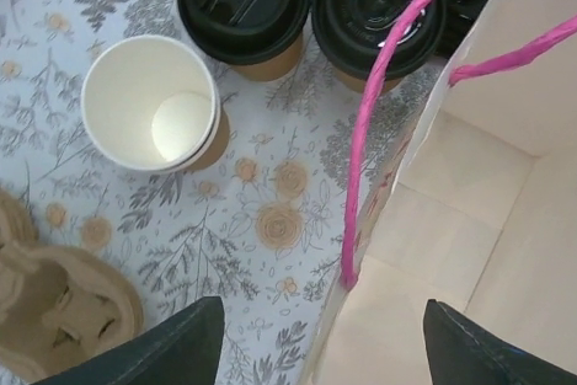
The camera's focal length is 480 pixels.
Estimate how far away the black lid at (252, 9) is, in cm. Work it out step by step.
Actual size: about 8.4 cm
Edges: (179, 9), (308, 9)
Size in the image = 308 - 179 = 129 px
Distance from the camera = focal length * actual size / size in the image = 480 * 8.4 / 129 = 31.3 cm
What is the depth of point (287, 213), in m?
0.41
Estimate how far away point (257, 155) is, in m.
0.41
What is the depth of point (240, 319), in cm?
41.9
